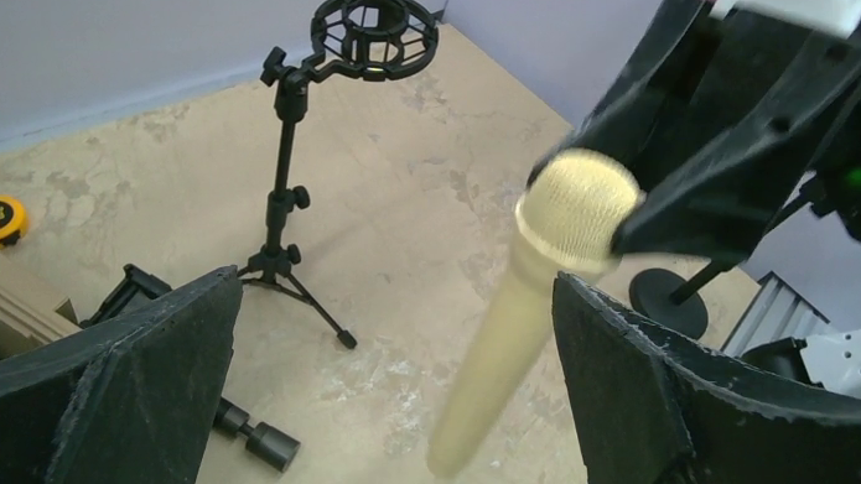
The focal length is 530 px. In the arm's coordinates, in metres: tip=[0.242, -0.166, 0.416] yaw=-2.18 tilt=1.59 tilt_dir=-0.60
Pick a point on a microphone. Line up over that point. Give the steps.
Microphone: at (580, 201)
Where the gripper would land: below the image
Offset right in the image ≈ 0.073 m
Offset up in the image ≈ 0.056 m
Image right, in the arm's axes = (cos(yaw), sin(yaw)) = (cos(-2.18), sin(-2.18)) = (-0.572, -0.820)
Image up, in the arm's axes = (-sin(yaw), cos(yaw)) = (0.820, -0.572)
Move = offset right × image right + offset up × image up = 0.073 × (-0.572, -0.820) + 0.056 × (0.820, -0.572) = (0.004, -0.092) m
New position = tip + move = (0.242, -0.166) + (0.004, -0.092) = (0.246, -0.258) m
Distance to move = √(0.004² + (-0.092)²) = 0.092 m
Lined up to begin with (within 0.02 m)? 0.092 ≥ 0.02, so no
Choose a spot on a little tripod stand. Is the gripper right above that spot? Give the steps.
Little tripod stand: at (375, 31)
Where the gripper would land: below the image
Offset right in the image ≈ -0.007 m
Offset up in the image ≈ 0.277 m
Image right, in the arm's axes = (cos(yaw), sin(yaw)) = (cos(-2.18), sin(-2.18)) = (-0.572, -0.820)
Image up, in the arm's axes = (-sin(yaw), cos(yaw)) = (0.820, -0.572)
Move = offset right × image right + offset up × image up = -0.007 × (-0.572, -0.820) + 0.277 × (0.820, -0.572) = (0.231, -0.153) m
New position = tip + move = (0.242, -0.166) + (0.231, -0.153) = (0.473, -0.319) m
Distance to move = √(0.231² + (-0.153)²) = 0.277 m
Lined up (within 0.02 m)? 0.277 ≥ 0.02, so no
